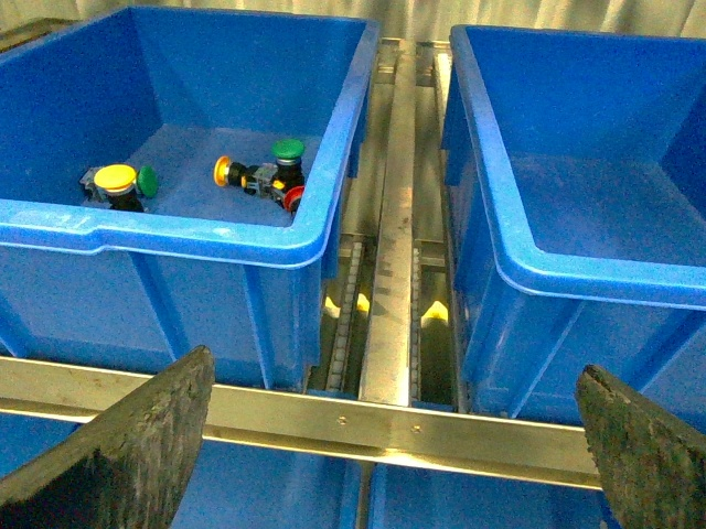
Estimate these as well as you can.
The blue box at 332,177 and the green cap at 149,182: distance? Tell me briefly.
They're about 0.343 m apart.
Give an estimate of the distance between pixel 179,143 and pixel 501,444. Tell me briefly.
Roughly 0.587 m.
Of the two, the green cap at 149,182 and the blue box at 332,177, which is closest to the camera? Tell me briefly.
It looks like the blue box is nearer.
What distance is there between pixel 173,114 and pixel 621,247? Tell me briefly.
I get 0.643 m.
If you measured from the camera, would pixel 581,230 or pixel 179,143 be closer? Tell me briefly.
pixel 581,230
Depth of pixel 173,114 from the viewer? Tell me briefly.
Depth: 0.668 m.
